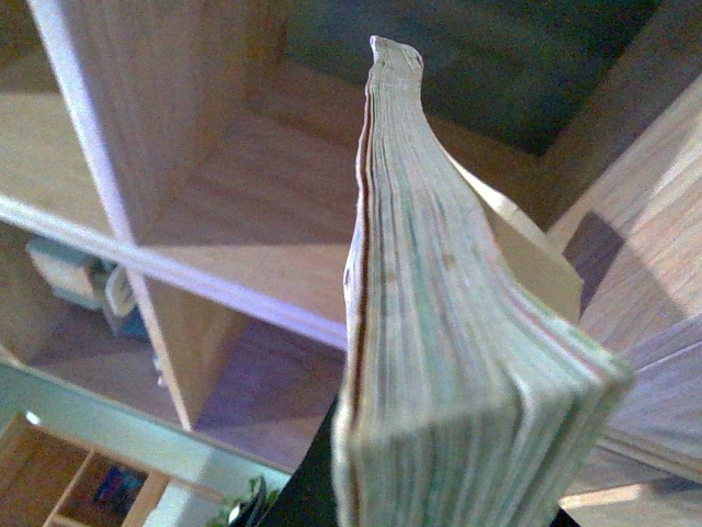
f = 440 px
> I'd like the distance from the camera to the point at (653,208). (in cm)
28.1 cm.
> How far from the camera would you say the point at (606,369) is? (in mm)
57 mm.
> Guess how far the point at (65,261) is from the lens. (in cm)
54.0 cm.
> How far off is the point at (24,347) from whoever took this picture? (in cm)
81.3 cm.
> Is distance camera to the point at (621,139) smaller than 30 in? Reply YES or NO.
YES.
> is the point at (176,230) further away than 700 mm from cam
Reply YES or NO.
NO.
